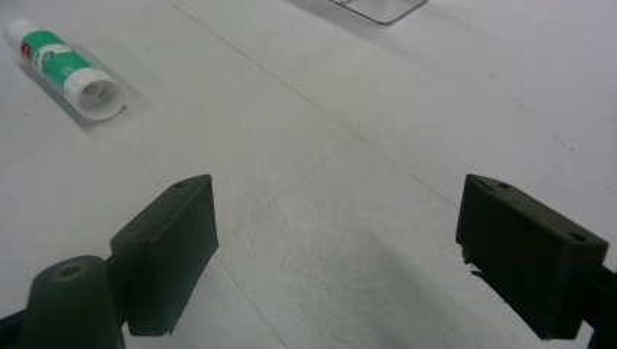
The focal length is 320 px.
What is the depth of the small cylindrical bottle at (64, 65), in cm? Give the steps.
Real size ≈ 2.1 cm
Edges: (49, 82), (77, 53)
Size in the image = √((77 − 49)² + (82 − 53)²) = 40 px
Depth = focal length × real size / size in the image = 320 × 2.1 / 40 = 16.8 cm
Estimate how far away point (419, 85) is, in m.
0.194
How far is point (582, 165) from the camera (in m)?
0.159
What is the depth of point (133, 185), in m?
0.155
